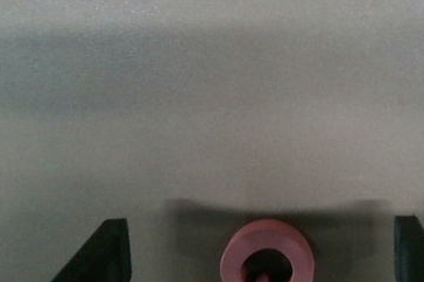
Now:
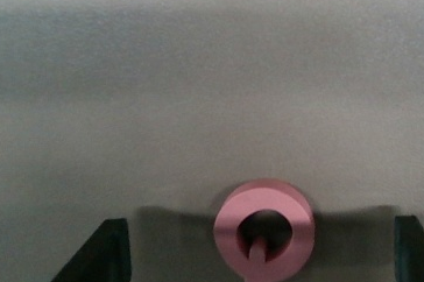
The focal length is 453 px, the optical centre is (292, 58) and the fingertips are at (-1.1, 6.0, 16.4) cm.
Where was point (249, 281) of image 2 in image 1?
out of view
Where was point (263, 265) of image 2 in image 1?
out of view
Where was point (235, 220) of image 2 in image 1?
[240, 258]
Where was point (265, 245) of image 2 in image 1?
[267, 281]
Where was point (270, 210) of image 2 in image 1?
[272, 249]
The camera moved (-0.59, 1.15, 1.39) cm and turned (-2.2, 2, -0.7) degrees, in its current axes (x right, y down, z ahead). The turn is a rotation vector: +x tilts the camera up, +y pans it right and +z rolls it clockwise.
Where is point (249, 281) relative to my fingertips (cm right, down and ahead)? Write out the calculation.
Match in image 1: out of view, so can't triangulate
Depth ≈ 14.4 cm
Right of the camera = (x - centre x) × depth / focal length = (249 - 292) × 14.4 / 453 = -1.4 cm
Down from the camera = (y - centre y) × depth / focal length = (281 - 58) × 14.4 / 453 = 7.1 cm
From the fingertips = (right, down, depth) - fingertips = (-1.4, 7.1, 14.4) - (-1.1, 6.0, 16.4) = (-0.3, 1.1, -2.0) cm
Between the fingers? yes
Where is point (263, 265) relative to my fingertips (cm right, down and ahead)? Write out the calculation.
Match in image 1: out of view, so can't triangulate
Depth ≈ 14.4 cm
Right of the camera = (x - centre x) × depth / focal length = (263 - 292) × 14.4 / 453 = -0.9 cm
Down from the camera = (y - centre y) × depth / focal length = (265 - 58) × 14.4 / 453 = 6.6 cm
From the fingertips = (right, down, depth) - fingertips = (-0.9, 6.6, 14.4) - (-1.1, 6.0, 16.4) = (0.2, 0.6, -2.0) cm
Between the fingers? yes
